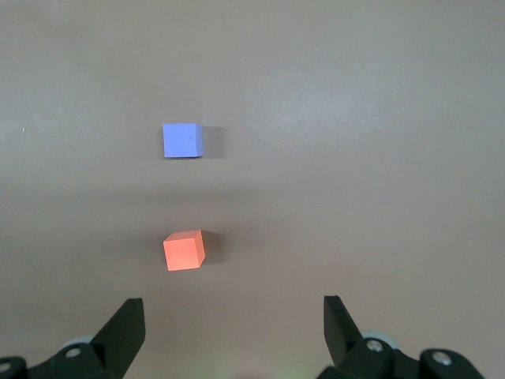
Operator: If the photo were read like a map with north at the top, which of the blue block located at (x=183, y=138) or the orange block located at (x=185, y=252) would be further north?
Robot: the blue block
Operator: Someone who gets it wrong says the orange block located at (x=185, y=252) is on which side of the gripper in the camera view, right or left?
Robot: right
